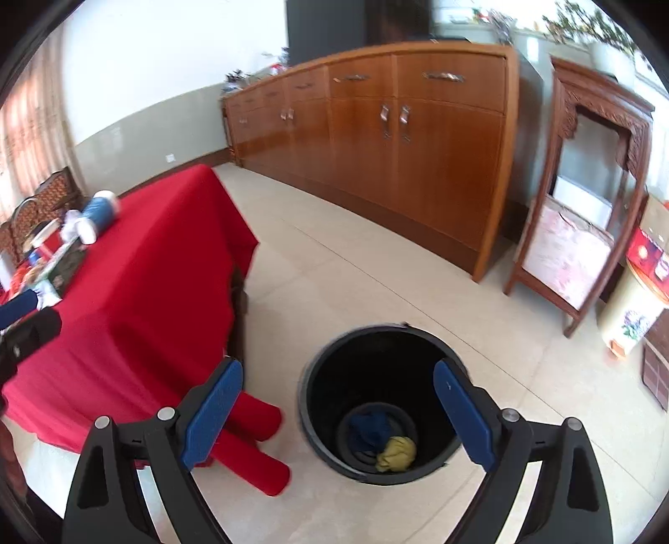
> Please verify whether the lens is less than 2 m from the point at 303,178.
Yes.
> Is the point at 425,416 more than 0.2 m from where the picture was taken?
Yes.
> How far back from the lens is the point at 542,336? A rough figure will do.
About 0.61 m.
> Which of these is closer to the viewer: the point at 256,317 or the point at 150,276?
The point at 150,276.
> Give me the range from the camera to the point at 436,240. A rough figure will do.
About 0.89 m.
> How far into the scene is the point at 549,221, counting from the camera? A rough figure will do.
About 0.54 m.
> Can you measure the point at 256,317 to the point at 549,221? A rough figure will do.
About 0.94 m.
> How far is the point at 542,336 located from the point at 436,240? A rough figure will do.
About 0.52 m.
